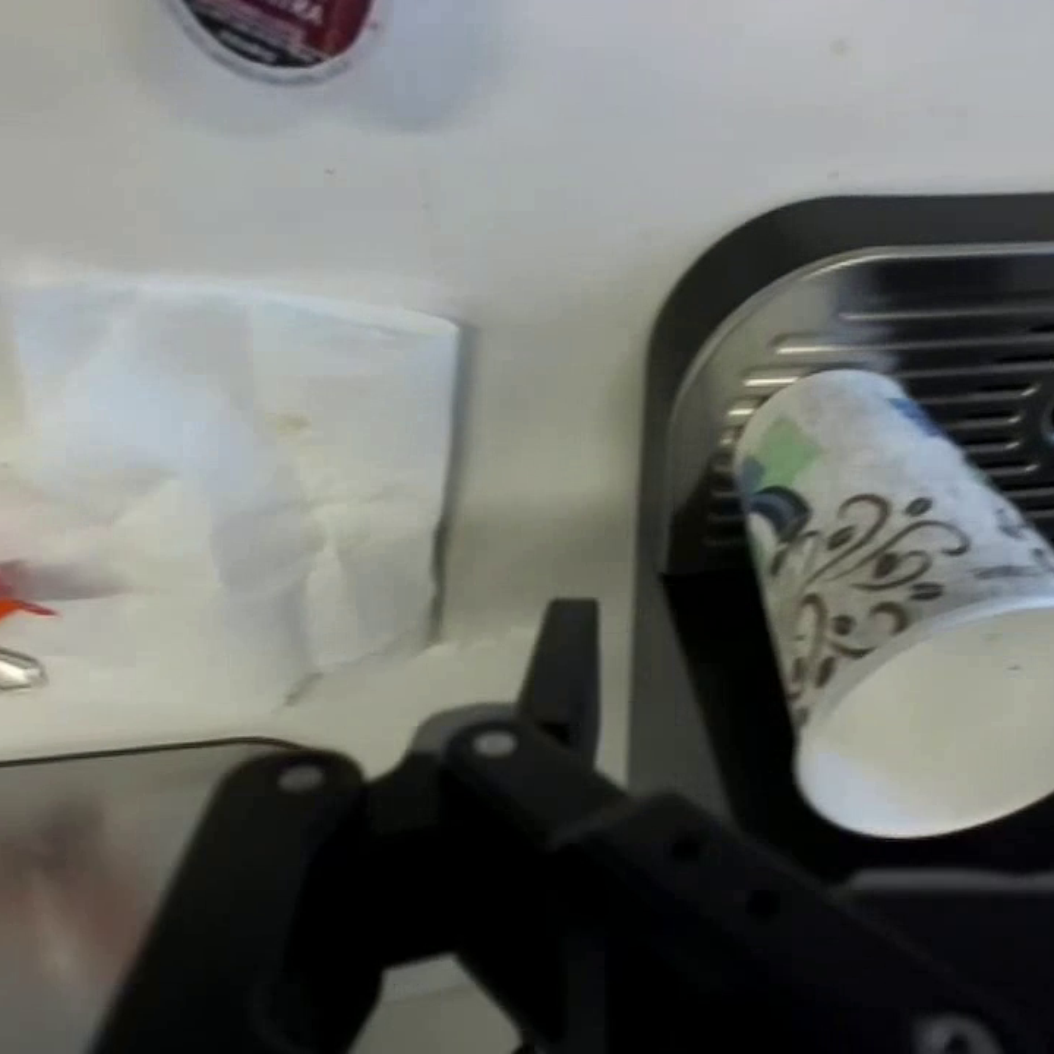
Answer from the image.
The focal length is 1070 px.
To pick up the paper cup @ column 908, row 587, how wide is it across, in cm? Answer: 7.9 cm wide.
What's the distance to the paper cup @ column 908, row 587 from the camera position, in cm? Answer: I'd say 24.3 cm.
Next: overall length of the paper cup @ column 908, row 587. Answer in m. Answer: Maybe 0.125 m.
